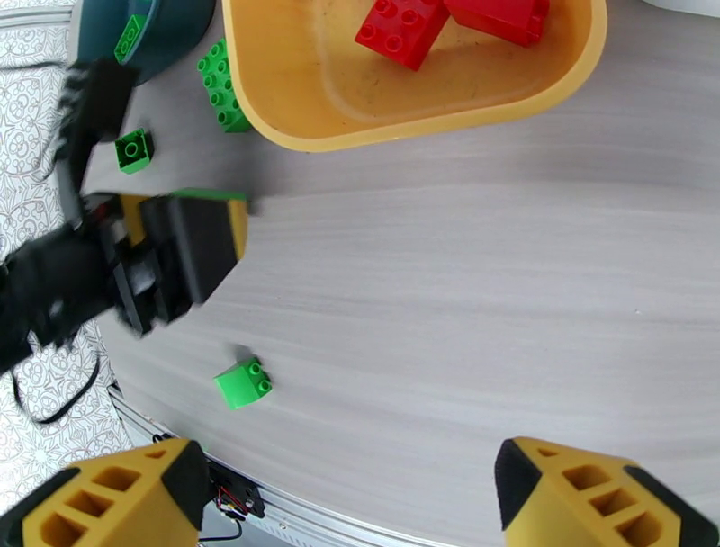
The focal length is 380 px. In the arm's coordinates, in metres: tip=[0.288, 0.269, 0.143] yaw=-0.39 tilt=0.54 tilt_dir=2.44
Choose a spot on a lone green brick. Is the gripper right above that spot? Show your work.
Lone green brick: at (242, 382)
Where the gripper would land: (481, 300)
Error right in the picture ≈ -0.173 m
Error up in the picture ≈ -0.096 m
Picture right, in the arm's axes = (cos(yaw), sin(yaw)) = (cos(-0.39), sin(-0.39)) = (0.925, -0.380)
Picture up, in the arm's axes = (-sin(yaw), cos(yaw)) = (0.380, 0.925)
Move = error right × picture right + error up × picture up = -0.173 × (0.925, -0.380) + (-0.096) × (0.380, 0.925) = (-0.197, -0.023) m
New position = tip + move = (0.288, 0.269) + (-0.197, -0.023) = (0.091, 0.246) m
Distance to move = √((-0.197)² + (-0.023)²) = 0.198 m
Lined up (within 0.02 m)? 0.198 ≥ 0.02, so no
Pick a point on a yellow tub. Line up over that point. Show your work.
Yellow tub: at (405, 134)
Where the gripper would land: (481, 300)
Error right in the picture ≈ -0.019 m
Error up in the picture ≈ 0.082 m
Picture right, in the arm's axes = (cos(yaw), sin(yaw)) = (cos(-0.39), sin(-0.39)) = (0.925, -0.380)
Picture up, in the arm's axes = (-sin(yaw), cos(yaw)) = (0.380, 0.925)
Move = error right × picture right + error up × picture up = -0.019 × (0.925, -0.380) + 0.082 × (0.380, 0.925) = (0.014, 0.083) m
New position = tip + move = (0.288, 0.269) + (0.014, 0.083) = (0.302, 0.352) m
Distance to move = √(0.014² + 0.083²) = 0.084 m
Lined up to begin with (within 0.02 m)? 0.084 ≥ 0.02, so no
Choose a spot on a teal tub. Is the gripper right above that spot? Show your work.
Teal tub: at (181, 26)
Where the gripper would land: (481, 300)
Error right in the picture ≈ -0.189 m
Error up in the picture ≈ 0.180 m
Picture right, in the arm's axes = (cos(yaw), sin(yaw)) = (cos(-0.39), sin(-0.39)) = (0.925, -0.380)
Picture up, in the arm's axes = (-sin(yaw), cos(yaw)) = (0.380, 0.925)
Move = error right × picture right + error up × picture up = -0.189 × (0.925, -0.380) + 0.180 × (0.380, 0.925) = (-0.106, 0.238) m
New position = tip + move = (0.288, 0.269) + (-0.106, 0.238) = (0.182, 0.507) m
Distance to move = √((-0.106)² + 0.238²) = 0.261 m
Lined up (within 0.02 m)? 0.261 ≥ 0.02, so no
